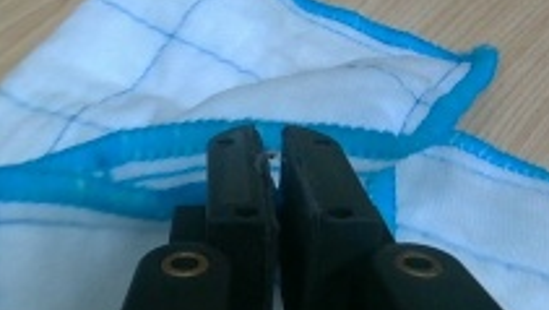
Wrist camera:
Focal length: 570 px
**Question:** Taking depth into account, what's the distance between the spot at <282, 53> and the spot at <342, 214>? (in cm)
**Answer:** ~10.6 centimeters

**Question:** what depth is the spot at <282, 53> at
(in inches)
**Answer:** ~7.1 inches

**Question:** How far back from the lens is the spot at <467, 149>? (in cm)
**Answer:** ~16.2 centimeters

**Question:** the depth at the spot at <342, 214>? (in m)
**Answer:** ~0.082 meters

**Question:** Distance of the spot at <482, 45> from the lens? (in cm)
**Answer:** ~19.0 centimeters

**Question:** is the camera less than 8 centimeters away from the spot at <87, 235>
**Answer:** no

